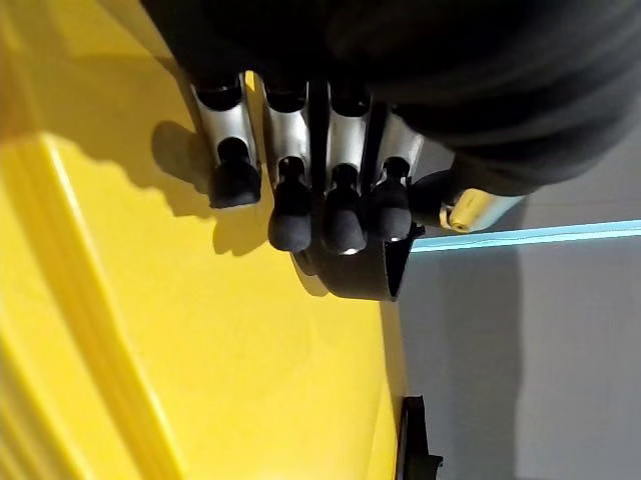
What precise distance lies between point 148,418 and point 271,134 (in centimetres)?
8.2

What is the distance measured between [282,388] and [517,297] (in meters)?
0.709

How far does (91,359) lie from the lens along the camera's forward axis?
0.202 ft

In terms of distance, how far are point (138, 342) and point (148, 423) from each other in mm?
19

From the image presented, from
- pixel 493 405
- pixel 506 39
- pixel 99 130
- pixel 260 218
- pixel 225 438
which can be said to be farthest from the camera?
pixel 493 405

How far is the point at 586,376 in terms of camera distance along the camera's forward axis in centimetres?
68.1

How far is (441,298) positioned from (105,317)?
72.6 centimetres

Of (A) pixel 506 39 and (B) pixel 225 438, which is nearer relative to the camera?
(A) pixel 506 39

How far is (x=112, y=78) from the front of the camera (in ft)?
0.214

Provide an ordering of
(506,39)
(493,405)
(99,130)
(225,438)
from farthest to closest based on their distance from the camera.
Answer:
(493,405) → (225,438) → (99,130) → (506,39)

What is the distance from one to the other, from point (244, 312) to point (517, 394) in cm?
83.3

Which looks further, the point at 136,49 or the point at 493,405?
the point at 493,405

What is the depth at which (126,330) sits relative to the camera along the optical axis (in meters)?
0.066

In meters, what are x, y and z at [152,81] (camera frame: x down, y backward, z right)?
(-0.043, -0.075, -0.042)

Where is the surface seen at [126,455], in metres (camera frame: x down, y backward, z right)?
(0.043, -0.067, -0.043)

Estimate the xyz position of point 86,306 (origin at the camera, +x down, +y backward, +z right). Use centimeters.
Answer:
(0.9, -6.0, -4.7)

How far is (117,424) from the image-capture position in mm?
66

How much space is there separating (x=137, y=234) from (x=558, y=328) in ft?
2.737

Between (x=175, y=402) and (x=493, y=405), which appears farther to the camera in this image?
(x=493, y=405)

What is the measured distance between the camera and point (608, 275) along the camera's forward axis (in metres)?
0.656

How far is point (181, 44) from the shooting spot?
0.225ft

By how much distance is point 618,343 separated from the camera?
0.664m

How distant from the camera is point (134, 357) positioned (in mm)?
67
